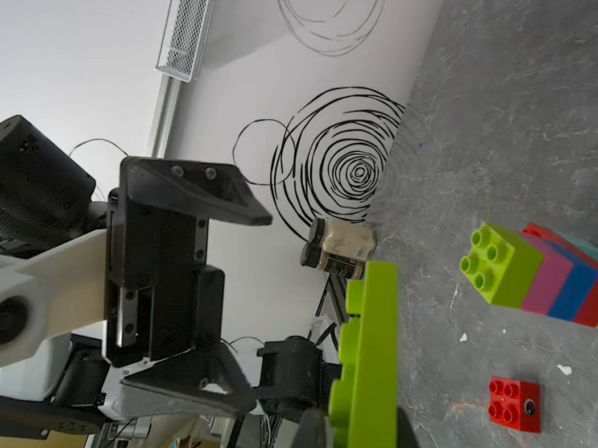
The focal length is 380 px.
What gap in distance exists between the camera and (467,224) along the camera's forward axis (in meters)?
0.402

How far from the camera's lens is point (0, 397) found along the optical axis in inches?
18.81

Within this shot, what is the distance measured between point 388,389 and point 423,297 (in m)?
0.405

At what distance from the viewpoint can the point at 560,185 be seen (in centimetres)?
28.9

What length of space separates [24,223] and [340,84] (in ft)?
1.825

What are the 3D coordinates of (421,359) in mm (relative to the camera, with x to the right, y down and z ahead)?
(144, 146, 434)

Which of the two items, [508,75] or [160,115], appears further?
[160,115]

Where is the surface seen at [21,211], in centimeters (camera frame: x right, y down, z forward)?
(-16.5, -0.8, 25.9)

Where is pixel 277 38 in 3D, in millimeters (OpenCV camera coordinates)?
(-33, -305, 668)

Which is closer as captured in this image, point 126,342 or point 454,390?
point 126,342

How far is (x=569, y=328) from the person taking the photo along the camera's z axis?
0.256 meters

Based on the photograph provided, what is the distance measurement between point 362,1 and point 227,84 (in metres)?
0.275

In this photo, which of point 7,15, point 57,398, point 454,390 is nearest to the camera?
point 454,390

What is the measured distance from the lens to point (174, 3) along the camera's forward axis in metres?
0.553

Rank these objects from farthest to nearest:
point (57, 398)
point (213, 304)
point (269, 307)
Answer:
point (269, 307) > point (57, 398) > point (213, 304)

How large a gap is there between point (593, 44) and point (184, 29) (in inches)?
20.33

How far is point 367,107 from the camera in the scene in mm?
715

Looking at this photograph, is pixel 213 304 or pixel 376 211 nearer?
pixel 213 304

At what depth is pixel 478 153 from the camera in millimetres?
411

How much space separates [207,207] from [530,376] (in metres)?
0.268

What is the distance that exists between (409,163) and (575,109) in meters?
0.298

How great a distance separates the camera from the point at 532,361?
282 mm

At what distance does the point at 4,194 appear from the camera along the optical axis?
0.253 meters
